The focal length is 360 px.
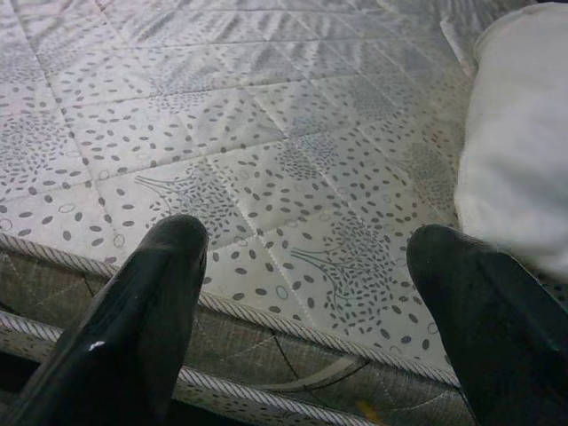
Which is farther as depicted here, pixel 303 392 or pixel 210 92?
pixel 210 92

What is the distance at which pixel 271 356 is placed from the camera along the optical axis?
26.8 cm

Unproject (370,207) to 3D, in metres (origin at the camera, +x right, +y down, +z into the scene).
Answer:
(0.081, -0.006, 0.362)

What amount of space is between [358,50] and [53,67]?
1.437ft

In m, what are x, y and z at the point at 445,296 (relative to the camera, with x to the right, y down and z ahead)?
(0.036, 0.019, 0.083)

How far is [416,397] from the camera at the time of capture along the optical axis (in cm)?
27.3

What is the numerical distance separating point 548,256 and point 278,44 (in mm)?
446

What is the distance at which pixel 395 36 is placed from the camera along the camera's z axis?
0.675m

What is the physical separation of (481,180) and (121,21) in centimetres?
48.2

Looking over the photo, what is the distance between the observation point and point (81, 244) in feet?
0.886

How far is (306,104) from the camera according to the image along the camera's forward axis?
0.454m

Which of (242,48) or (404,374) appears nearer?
(404,374)

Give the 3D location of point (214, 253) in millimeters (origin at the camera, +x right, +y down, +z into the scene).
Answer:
(-60, 32, 289)

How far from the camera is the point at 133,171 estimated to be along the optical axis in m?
0.322

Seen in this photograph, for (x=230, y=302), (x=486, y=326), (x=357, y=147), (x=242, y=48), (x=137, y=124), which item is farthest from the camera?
(x=242, y=48)

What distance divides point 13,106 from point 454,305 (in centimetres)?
41.4

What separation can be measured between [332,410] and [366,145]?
0.282 m

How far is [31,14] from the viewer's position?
0.446m

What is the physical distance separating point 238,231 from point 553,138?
24.7cm

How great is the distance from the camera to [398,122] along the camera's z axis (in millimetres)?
485

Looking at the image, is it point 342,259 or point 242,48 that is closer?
point 342,259

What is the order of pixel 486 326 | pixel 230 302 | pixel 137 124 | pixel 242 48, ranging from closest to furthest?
pixel 486 326
pixel 230 302
pixel 137 124
pixel 242 48

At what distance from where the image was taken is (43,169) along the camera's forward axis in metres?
0.302
